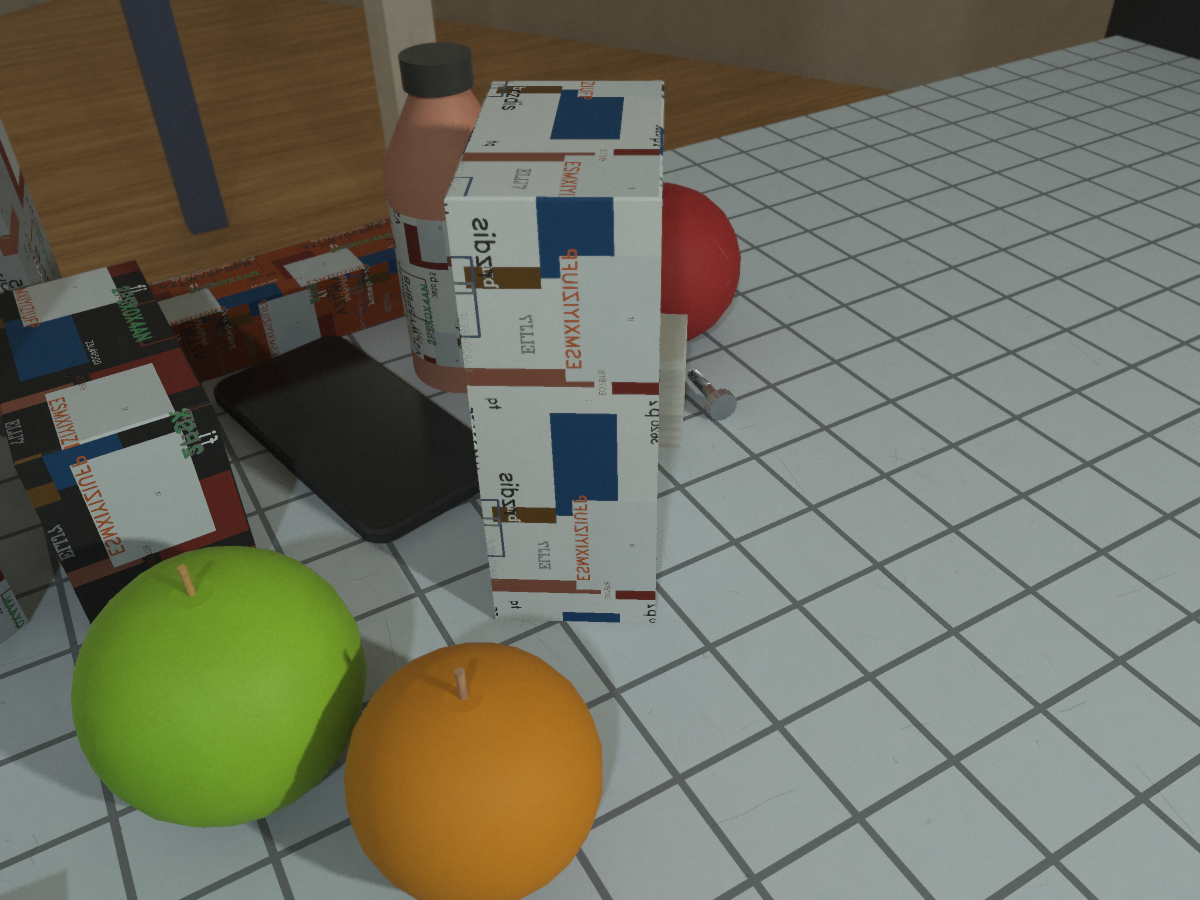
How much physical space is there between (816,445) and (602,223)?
21.2 centimetres

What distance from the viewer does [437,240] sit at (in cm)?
44.8

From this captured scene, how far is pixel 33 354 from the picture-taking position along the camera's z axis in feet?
1.26

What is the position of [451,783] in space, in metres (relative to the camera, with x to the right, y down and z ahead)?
(-0.037, 0.083, 0.258)

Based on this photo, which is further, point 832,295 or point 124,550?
point 832,295

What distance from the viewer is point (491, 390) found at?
0.32m

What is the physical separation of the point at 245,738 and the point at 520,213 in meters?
0.16

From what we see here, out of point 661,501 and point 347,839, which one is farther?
point 661,501

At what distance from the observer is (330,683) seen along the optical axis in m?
0.29

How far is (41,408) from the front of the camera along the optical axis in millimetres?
356

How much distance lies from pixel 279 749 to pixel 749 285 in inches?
14.93

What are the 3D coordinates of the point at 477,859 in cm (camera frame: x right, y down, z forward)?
(-3.1, 10.3, 25.9)

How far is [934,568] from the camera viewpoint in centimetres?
39.8

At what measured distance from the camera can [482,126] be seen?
0.32 meters

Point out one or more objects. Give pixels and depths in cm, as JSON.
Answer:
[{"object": "phone", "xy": [355, 436], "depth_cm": 45.9}, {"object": "box", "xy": [283, 299], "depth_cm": 51.0}]

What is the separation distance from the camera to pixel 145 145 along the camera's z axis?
277.0 centimetres

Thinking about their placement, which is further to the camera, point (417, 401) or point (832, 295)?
point (832, 295)

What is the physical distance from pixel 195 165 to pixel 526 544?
2.19m
